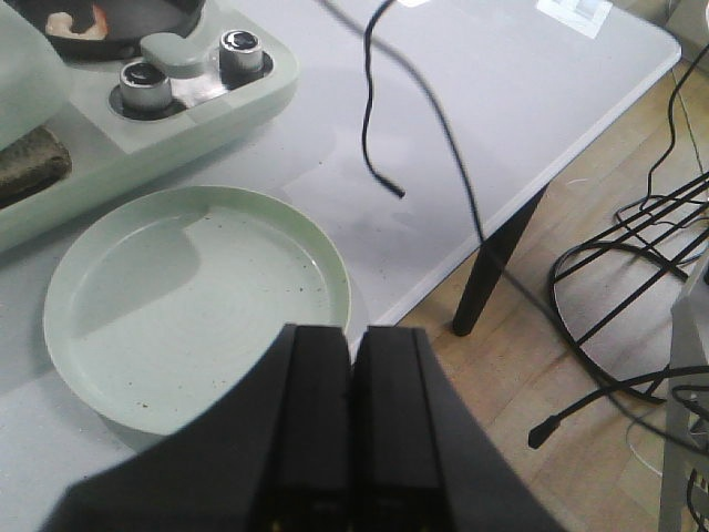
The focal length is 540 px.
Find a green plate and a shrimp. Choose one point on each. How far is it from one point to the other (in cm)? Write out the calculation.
Green plate: at (175, 290), depth ≈ 36.4 cm
Shrimp: at (60, 22), depth ≈ 43.1 cm
Offset across the image ≈ 23.4 cm
Depth offset = 43.1 − 36.4 = 6.7 cm
Total distance = √(offset across the image² + depth offset²) = √(23.4² + 6.7²) = 24.3 cm
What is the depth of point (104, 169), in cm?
35.2
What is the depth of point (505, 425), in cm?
120.6
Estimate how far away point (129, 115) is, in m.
0.380
